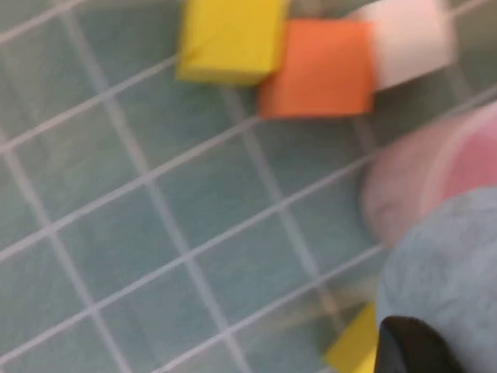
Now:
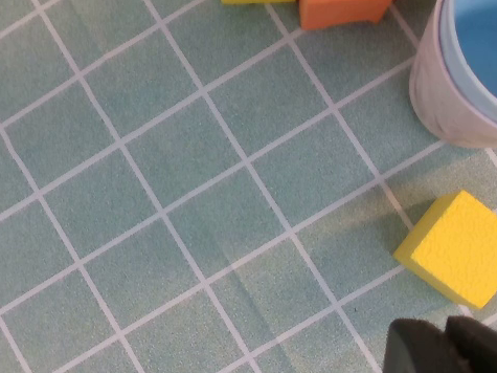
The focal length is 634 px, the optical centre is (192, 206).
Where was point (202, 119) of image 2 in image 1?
[142, 208]
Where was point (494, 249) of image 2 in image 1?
out of view
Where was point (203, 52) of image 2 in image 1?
[147, 134]
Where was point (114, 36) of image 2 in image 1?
[46, 104]
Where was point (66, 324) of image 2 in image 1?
out of view
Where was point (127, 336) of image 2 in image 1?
out of view
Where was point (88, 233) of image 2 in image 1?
[9, 329]
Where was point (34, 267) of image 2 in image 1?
out of view
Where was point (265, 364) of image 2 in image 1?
out of view
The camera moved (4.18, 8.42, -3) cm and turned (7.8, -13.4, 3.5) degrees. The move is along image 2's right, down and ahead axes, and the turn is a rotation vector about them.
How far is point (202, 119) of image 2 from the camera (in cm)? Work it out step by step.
Match in image 1: (142, 208)
Lens distortion: small
With the camera's turn undone = (142, 208) rotated by (-7.8, 13.4, -3.5) degrees = (294, 294)
Parallax in y = 294 - 119 = 175 px
Pixels from centre = 294 - 206 = 88 px
Depth = (focal length * move down - pixels from centre * move ahead) / parallax = (634 * 8.42 - 88 * (-3)) / 175 = (5338.28 - (-264)) / 175 = 5602.28 / 175 = 32.0 cm
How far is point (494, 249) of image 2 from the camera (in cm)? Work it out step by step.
Match in image 1: out of view, so can't triangulate
Estimated depth ~ 26.2 cm
